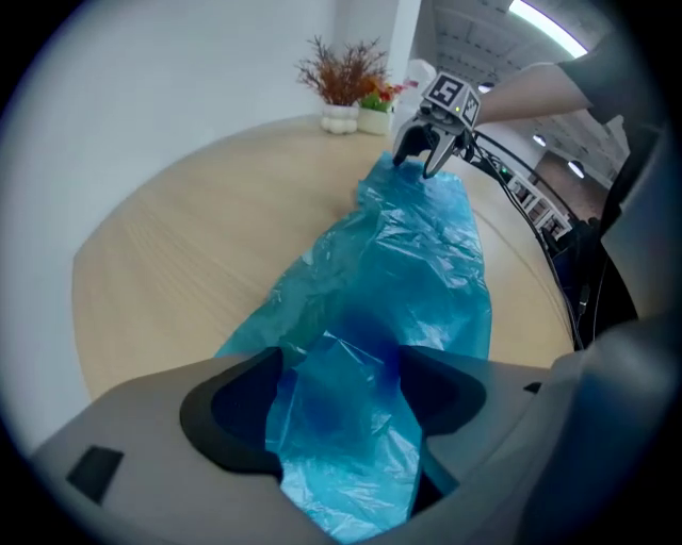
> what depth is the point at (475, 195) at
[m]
0.294 m.
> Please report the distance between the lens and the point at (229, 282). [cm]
13.5 cm.
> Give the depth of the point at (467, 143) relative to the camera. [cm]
20.9 cm.
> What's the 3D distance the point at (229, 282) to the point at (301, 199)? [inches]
5.5 in.
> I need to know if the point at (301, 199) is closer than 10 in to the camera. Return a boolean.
True
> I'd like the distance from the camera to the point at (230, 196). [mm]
201 mm.
